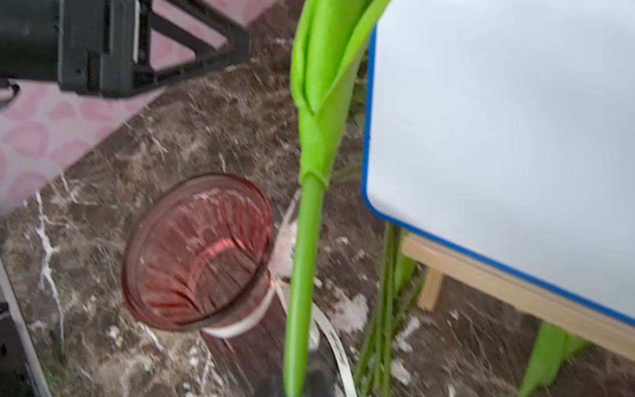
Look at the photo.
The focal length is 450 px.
**Question:** am i right that the point at (77, 14) is further from camera than the point at (521, 57)
True or false?
**Answer:** false

**Question:** Estimate the camera's range to the point at (73, 339). Answer in millimetres.
**Answer:** 499

**Question:** Compare the depth of the point at (44, 328) and the point at (479, 40); which is closer to the camera?
**Answer:** point at (479, 40)

**Question:** Is the point at (9, 320) or the point at (135, 151) the nearer one?
**Answer:** point at (9, 320)

**Question:** how far is the point at (135, 151) from the point at (73, 339) in real life
Answer in millimetres.
**Answer:** 257

**Question:** Next, the distance between the point at (479, 40) and the point at (77, 14). Answer in millimetres.
**Answer:** 238

**Question:** So how far is the point at (521, 57) from the point at (9, 320) in millimetres?
**Answer:** 591

